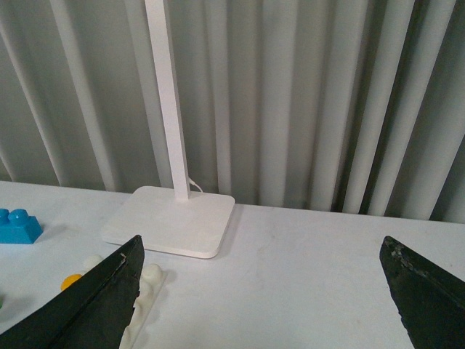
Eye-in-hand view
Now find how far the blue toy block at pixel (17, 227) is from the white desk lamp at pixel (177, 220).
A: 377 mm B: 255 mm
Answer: B: 255 mm
